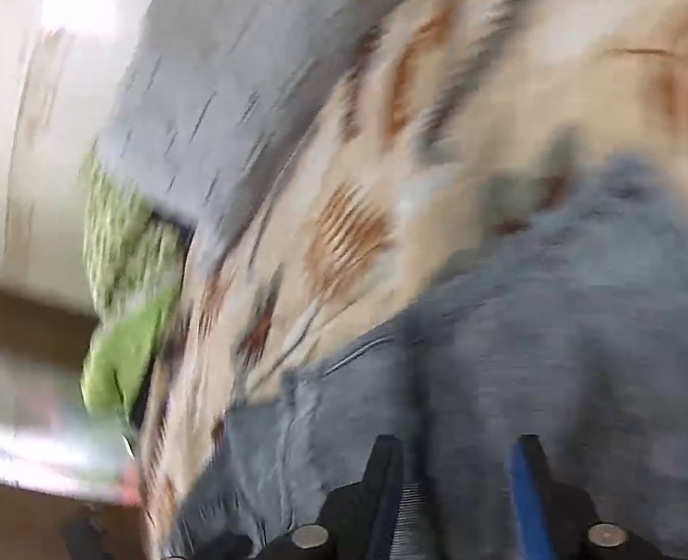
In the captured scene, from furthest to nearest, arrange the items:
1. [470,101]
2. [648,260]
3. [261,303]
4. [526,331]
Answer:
[261,303], [470,101], [526,331], [648,260]

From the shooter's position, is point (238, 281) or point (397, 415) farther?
point (238, 281)

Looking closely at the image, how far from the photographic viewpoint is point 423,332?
0.262 meters

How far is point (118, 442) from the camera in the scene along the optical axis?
4.060ft

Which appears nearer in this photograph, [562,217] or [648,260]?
[648,260]

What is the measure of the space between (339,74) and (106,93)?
73.3 centimetres

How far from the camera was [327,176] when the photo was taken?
0.495 meters

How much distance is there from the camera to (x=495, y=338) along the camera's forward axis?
222 mm

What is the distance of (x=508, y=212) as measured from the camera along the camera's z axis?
0.258 metres

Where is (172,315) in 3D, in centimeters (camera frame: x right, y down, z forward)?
(-33.6, 6.1, 87.0)

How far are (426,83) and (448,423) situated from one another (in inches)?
10.69

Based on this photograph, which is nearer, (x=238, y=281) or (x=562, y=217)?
(x=562, y=217)

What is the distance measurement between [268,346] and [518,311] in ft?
1.061

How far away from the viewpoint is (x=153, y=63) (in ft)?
2.042

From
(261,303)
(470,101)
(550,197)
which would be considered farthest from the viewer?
(261,303)

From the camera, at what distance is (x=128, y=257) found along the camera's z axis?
2.849 ft

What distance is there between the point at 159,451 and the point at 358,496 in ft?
2.784

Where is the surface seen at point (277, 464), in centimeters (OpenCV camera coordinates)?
(-5.8, 14.4, 35.2)

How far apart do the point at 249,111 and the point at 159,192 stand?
0.238 meters

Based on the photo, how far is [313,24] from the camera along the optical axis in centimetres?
49.9

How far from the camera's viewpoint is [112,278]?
861 millimetres

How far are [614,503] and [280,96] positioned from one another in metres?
0.549

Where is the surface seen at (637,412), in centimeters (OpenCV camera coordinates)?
(11.2, 5.1, 15.0)
